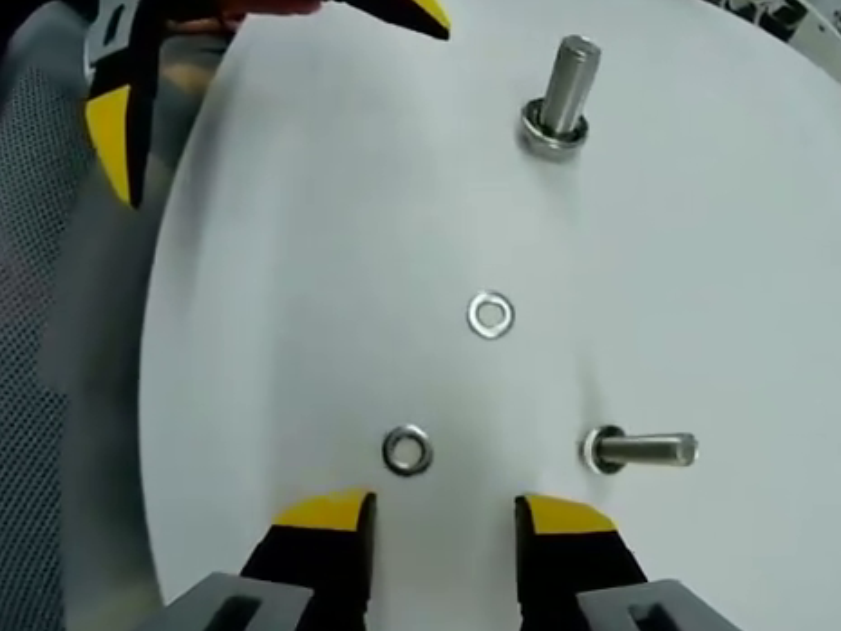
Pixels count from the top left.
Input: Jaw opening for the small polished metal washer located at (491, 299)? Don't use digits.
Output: two centimetres
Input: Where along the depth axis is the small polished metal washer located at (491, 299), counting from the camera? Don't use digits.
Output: sixteen centimetres
